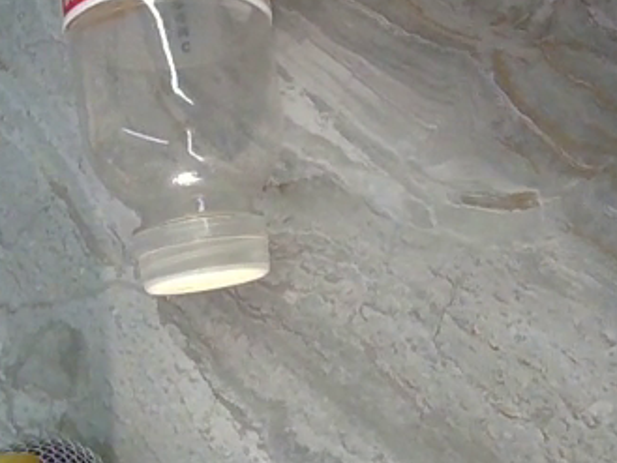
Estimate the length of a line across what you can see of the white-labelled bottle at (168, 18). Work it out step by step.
True size: about 6.3 cm
Edges: (67, 33), (271, 3)
Apparent size = sqrt((271 - 67)^2 + (33 - 3)^2) = 206 px
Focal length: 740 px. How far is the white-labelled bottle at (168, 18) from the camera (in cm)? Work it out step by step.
Distance = focal length * true size / apparent size = 740 * 6.3 / 206 = 22.6 cm
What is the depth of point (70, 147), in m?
0.293
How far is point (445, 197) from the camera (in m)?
0.241
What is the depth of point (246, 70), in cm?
22.9
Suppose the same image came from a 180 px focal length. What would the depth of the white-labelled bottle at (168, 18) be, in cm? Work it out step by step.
Distance = focal length * true size / apparent size = 180 * 6.3 / 206 = 5.5 cm
